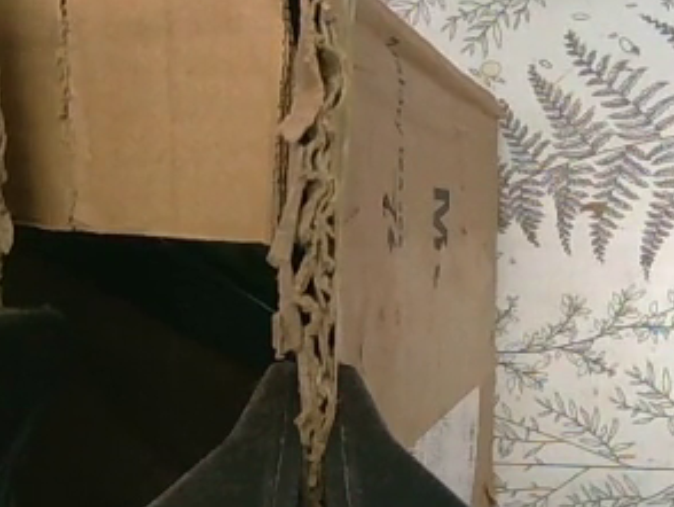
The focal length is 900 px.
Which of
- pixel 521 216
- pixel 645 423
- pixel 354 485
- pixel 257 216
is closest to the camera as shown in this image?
pixel 354 485

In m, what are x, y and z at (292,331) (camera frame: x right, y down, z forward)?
(-0.006, 0.011, 0.131)

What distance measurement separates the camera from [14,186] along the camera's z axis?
17.8 centimetres

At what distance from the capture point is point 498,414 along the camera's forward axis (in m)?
0.36

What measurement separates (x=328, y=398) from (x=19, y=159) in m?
0.09

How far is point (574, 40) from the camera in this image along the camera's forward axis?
36.2 cm

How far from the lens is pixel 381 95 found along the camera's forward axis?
0.18 meters

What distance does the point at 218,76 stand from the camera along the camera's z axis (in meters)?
0.16

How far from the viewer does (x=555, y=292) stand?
13.96 inches

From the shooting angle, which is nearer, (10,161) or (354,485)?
(354,485)

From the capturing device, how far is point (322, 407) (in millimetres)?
124

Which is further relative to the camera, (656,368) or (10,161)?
(656,368)

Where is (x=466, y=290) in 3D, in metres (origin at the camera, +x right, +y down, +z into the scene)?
(0.042, 0.012, 0.292)

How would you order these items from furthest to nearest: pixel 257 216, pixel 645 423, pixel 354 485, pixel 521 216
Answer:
pixel 521 216, pixel 645 423, pixel 257 216, pixel 354 485

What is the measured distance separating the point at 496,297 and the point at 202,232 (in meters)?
0.21

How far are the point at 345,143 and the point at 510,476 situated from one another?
0.25 m

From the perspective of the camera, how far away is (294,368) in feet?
0.46

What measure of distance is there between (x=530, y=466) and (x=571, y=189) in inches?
4.33

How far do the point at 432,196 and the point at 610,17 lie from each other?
0.17 metres

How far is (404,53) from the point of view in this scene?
20.5 cm

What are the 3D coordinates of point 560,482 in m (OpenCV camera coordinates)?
(0.086, 0.089, 0.347)

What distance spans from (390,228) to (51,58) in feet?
0.25

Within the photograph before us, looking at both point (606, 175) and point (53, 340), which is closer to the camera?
point (53, 340)
